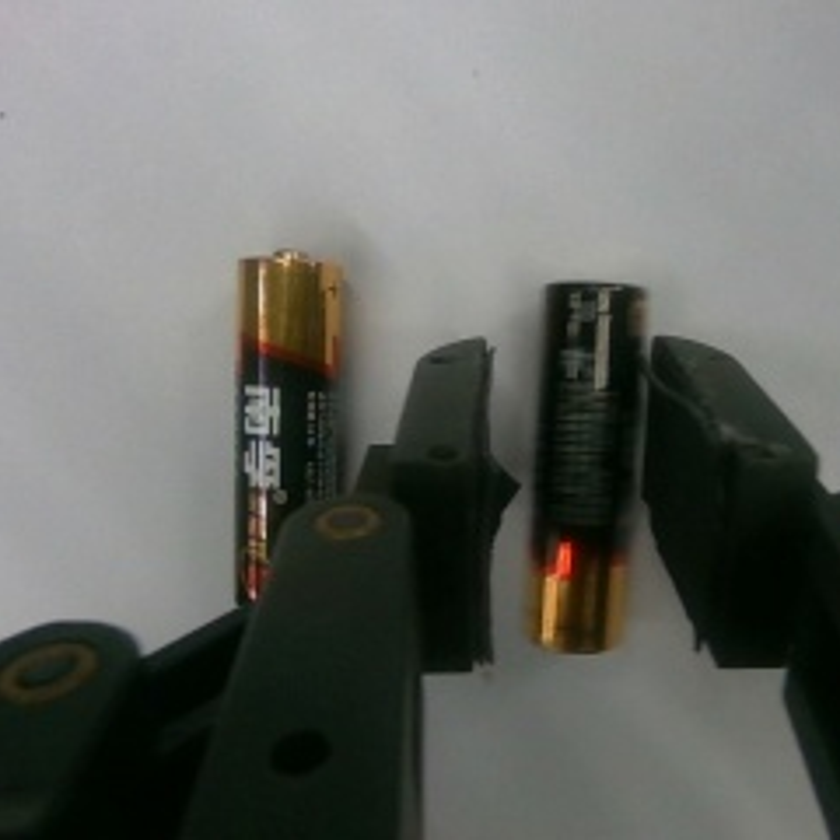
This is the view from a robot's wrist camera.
Q1. Actual length of the black battery at (586,467), please.
A1. about 5.0 cm

Q2. i need the depth for the black battery at (586,467)
A2. about 9.5 cm

